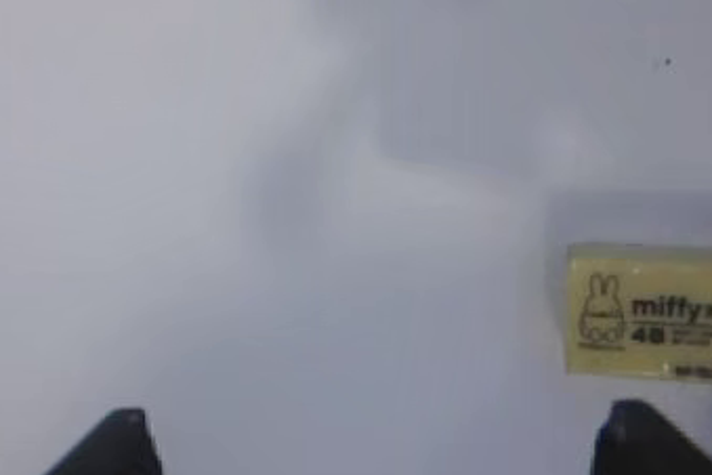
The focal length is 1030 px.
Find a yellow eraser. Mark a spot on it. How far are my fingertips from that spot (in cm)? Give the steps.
Where the fingertips would meet: pixel (368, 434), depth ≈ 12.1 cm
Yellow eraser: pixel (652, 312), depth ≈ 17.7 cm
Forward = object depth - fingertip depth = 17.7 - 12.1 = 5.6 cm
Right of the fingertips ≈ 4.8 cm
Down from the fingertips ≈ -0.9 cm
Total distance = √(forward² + right² + down²) = √(5.6² + 4.8² + (-0.9)²) = 7.4 cm
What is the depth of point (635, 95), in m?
0.183
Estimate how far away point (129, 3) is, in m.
0.205
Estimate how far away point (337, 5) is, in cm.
19.4
